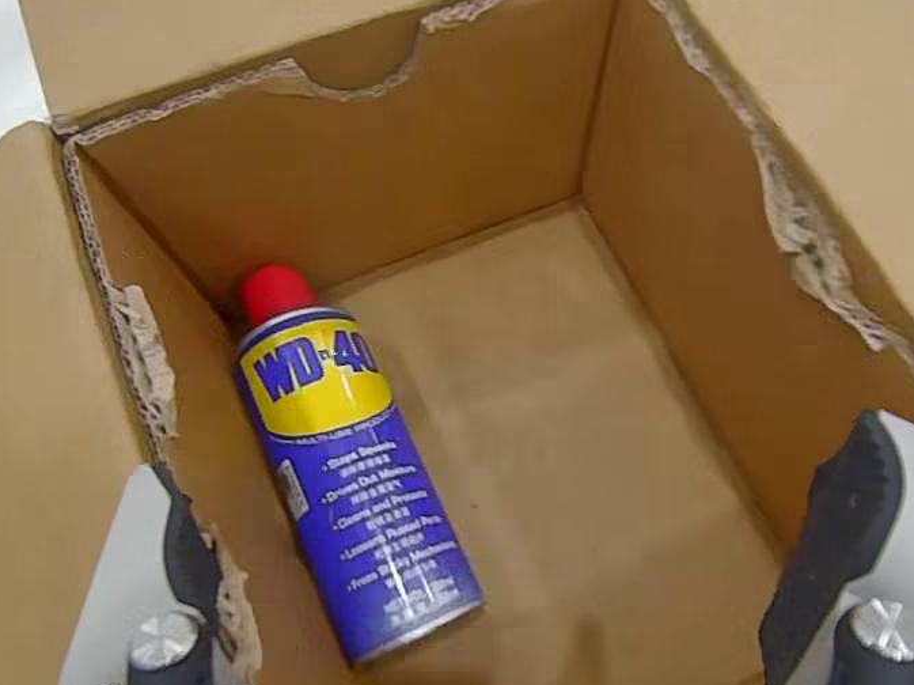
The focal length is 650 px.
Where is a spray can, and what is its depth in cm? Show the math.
Position in the image: (385, 556)
Edges: (277, 480), (405, 424)
Size in pixels = √((405 - 277)² + (480 - 424)²) = 140 px
Real size ≈ 6.0 cm
Depth = focal length · real size / size in pixels = 650 · 6.0 / 140 = 27.9 cm
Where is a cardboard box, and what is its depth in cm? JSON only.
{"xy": [638, 212], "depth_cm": 33.4}
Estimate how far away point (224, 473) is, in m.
0.228
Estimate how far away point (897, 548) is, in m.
0.080
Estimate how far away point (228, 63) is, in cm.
22.7
